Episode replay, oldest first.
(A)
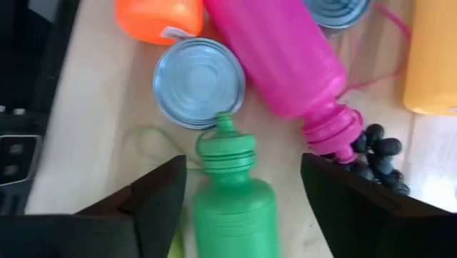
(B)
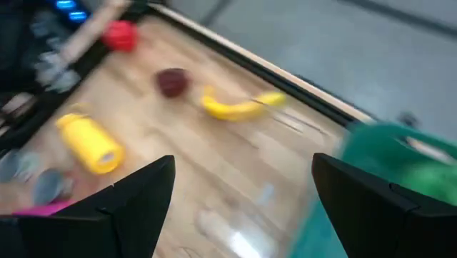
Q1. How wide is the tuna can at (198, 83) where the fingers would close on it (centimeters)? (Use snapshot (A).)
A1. 8.3 cm

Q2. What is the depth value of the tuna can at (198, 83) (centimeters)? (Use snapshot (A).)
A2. 21.1 cm

